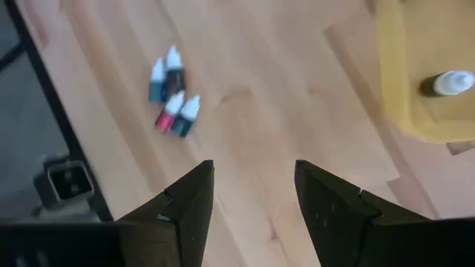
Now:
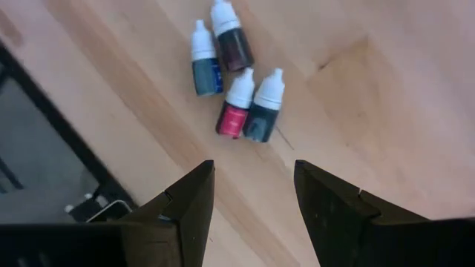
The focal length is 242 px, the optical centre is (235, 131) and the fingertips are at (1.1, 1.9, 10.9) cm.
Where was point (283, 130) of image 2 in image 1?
[196, 134]
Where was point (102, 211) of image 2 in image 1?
[66, 166]
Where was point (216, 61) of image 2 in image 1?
[163, 83]
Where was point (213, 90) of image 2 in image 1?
[158, 100]
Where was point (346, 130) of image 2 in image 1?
[233, 144]
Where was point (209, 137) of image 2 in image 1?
[151, 130]
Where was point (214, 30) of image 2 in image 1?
[166, 66]
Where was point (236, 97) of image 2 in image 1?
[170, 107]
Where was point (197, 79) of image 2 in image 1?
[150, 92]
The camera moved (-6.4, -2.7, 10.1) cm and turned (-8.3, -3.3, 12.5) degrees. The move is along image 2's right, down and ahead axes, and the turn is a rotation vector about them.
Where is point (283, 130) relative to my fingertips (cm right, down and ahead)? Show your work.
In image 1: (196, 134)
Lens distortion: small
Without the rotation = (196, 134) rotated by (8.3, 3.3, -12.5) degrees = (208, 106)
Shift in x = 208 − 283 = -75 px
Pixels from centre = 208 − 235 = -27 px
Depth = (focal length × move right − pixels from centre × move ahead) / shift = (242 × (-6.4) − (-27) × 10.1) / (-75) = (-1548.8 − (-272.7)) / (-75) = -1276.1 / (-75) = 17.0 cm
Right of the camera = (x − centre x) × depth / focal length = (283 − 235) × 17.0 / 242 = 3.4 cm
Down from the camera = (y − centre y) × depth / focal length = (130 − 131) × 17.0 / 242 = -0.1 cm
From the fingertips = (right, down, depth) − fingertips = (3.4, -0.1, 17.0) − (1.1, 1.9, 10.9) = (2.3, -2.0, 6.1) cm
Between the fingers? no
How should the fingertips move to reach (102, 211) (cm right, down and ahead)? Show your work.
In image 1: (66, 166)
Lens distortion: small
Without the rotation = (66, 166) rotated by (8.3, 3.3, -12.5) degrees = (96, 163)
Shift in y = 163 − 211 = -48 px
Pixels from centre = 163 − 131 = 32 px
Depth = (focal length × move down − pixels from centre × move ahead) / shift = (242 × (-2.7) − 32 × 10.1) / (-48) = (-653.4 − 323.2) / (-48) = -976.6 / (-48) = 20.3 cm
Right of the camera = (x − centre x) × depth / focal length = (102 − 235) × 20.3 / 242 = -11.2 cm
Down from the camera = (y − centre y) × depth / focal length = (211 − 131) × 20.3 / 242 = 6.7 cm
From the fingertips = (right, down, depth) − fingertips = (-11.2, 6.7, 20.3) − (1.1, 1.9, 10.9) = (-12.3, 4.8, 9.4) cm
Between the fingers? no
